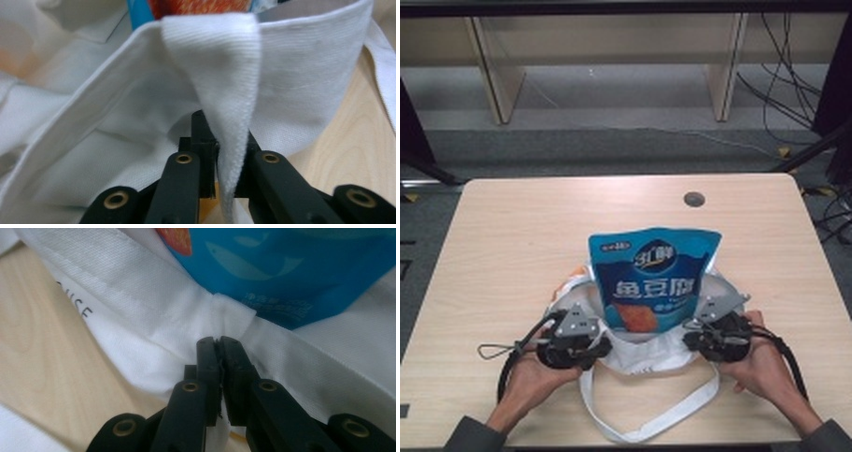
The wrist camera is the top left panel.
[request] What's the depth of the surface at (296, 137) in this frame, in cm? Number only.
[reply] 11.8
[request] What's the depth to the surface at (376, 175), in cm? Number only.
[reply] 12.9
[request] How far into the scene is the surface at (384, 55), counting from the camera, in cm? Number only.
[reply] 18.5
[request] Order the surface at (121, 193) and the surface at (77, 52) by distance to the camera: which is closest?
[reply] surface at (121, 193)
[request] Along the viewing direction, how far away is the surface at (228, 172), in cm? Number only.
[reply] 7.8
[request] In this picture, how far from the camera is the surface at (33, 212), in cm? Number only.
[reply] 9.9
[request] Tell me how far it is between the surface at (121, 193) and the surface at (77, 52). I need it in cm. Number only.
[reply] 14.7
